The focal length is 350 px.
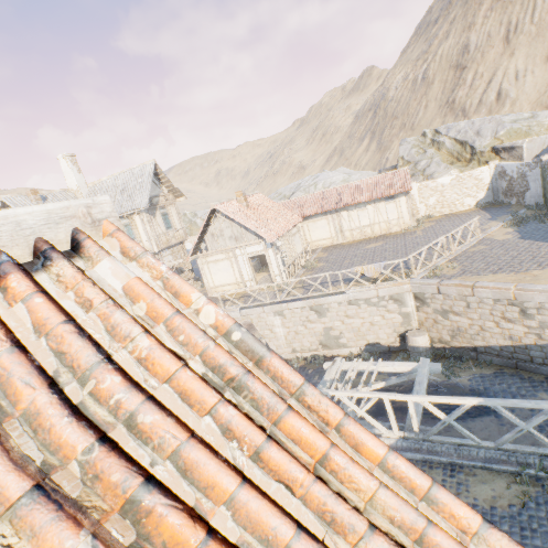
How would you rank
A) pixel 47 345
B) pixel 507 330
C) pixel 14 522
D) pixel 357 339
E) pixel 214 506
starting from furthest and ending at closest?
pixel 357 339
pixel 507 330
pixel 47 345
pixel 214 506
pixel 14 522

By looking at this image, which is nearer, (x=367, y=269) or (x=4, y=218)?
(x=4, y=218)

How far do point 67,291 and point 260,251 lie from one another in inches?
818

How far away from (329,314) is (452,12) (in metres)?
80.7

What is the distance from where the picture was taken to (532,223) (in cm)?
2029

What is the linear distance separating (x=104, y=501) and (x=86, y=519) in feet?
0.26

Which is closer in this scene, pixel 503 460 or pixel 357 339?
pixel 503 460

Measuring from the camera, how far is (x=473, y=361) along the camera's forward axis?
15086mm

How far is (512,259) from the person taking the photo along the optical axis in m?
15.8

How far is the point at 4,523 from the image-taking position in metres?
0.88

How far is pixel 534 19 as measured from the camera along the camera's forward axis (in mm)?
49341

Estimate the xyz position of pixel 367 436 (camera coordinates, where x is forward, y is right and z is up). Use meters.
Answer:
(1.51, 0.40, -0.69)

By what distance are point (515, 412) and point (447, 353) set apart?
14.2ft

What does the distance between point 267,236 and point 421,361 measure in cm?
1242

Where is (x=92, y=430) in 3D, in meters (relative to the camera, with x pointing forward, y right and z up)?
(1.10, -0.57, -0.49)

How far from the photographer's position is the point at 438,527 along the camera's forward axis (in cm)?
132

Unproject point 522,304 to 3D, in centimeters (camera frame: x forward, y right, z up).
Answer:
(1294, 901, -111)

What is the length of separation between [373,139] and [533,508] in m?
74.7

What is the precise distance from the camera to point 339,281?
64.8 feet

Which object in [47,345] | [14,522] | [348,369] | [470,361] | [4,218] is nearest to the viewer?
[14,522]

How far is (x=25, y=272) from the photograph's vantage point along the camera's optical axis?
1.45 metres

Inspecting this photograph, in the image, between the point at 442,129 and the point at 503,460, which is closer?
the point at 503,460

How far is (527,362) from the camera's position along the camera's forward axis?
13532mm
